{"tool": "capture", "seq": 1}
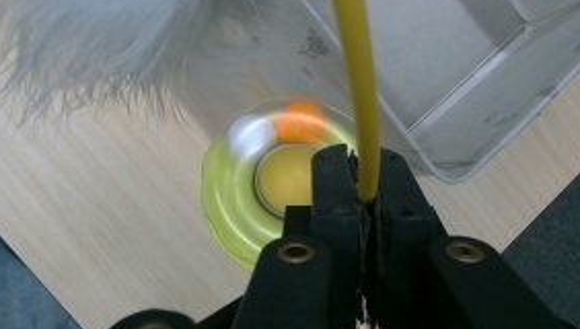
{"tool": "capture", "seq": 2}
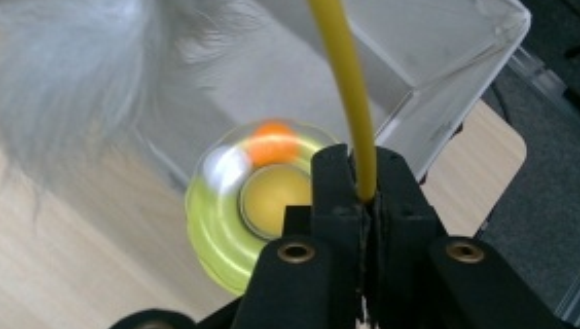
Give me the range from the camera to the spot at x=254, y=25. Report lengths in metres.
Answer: about 0.504 m
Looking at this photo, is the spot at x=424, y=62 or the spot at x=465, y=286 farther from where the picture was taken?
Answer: the spot at x=424, y=62
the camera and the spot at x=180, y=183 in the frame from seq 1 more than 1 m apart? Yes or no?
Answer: no
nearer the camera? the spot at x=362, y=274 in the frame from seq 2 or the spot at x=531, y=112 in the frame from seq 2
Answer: the spot at x=362, y=274 in the frame from seq 2
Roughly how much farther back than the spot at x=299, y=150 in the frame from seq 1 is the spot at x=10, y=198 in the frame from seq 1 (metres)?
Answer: about 0.245 m
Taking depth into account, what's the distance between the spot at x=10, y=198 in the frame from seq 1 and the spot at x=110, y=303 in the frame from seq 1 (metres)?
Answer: about 0.131 m
